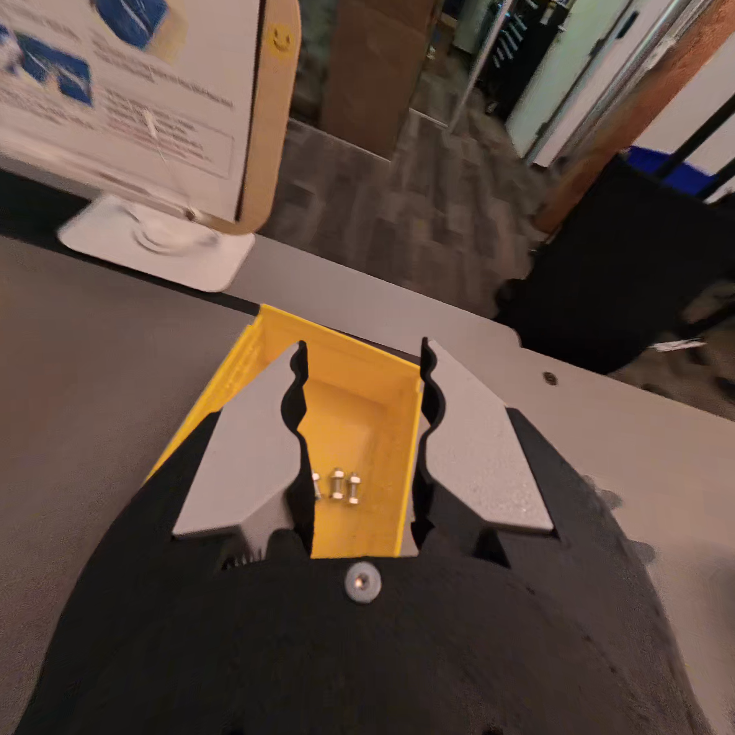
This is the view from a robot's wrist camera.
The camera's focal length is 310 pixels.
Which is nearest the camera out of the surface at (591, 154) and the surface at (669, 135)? surface at (591, 154)
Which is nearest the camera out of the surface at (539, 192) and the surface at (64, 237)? surface at (64, 237)
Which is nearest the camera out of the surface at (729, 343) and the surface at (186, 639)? surface at (186, 639)
